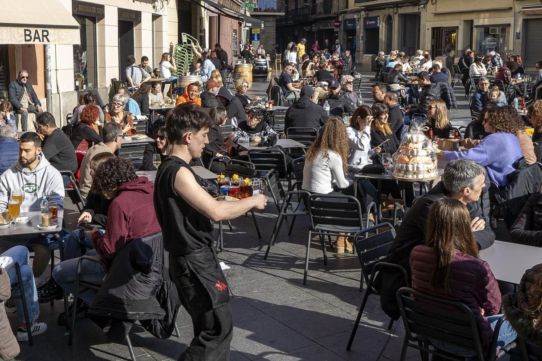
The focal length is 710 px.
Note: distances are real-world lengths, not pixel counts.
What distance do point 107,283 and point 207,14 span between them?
2834 cm

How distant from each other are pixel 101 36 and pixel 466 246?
643 inches

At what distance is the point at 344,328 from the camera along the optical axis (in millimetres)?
5268

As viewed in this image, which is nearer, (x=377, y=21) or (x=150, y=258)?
(x=150, y=258)

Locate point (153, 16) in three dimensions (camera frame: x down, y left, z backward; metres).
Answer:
(-5.34, 3.82, -22.88)

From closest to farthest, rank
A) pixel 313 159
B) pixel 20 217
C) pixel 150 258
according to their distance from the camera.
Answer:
pixel 150 258 < pixel 20 217 < pixel 313 159

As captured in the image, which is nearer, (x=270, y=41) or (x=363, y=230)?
(x=363, y=230)

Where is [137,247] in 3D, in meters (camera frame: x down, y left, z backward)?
(0.42, 0.83, -4.43)

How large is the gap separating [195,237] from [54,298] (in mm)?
2237

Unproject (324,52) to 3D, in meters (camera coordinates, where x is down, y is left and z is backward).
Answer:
(-7.17, -2.99, -39.79)

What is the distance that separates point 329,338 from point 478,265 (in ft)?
5.11

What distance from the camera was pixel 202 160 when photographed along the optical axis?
943 centimetres

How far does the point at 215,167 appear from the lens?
8646 mm

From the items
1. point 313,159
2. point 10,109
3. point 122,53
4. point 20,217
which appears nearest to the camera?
point 20,217

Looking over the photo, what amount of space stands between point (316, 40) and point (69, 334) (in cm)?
5447

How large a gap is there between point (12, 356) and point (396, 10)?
3950 cm

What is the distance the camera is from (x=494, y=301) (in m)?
3.95

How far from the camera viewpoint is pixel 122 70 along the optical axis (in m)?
21.5

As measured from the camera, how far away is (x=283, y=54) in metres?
38.0

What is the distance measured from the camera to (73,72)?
17.0 meters

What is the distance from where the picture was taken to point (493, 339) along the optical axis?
3622mm

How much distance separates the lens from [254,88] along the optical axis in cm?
2873

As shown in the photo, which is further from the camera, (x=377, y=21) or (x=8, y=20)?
(x=377, y=21)
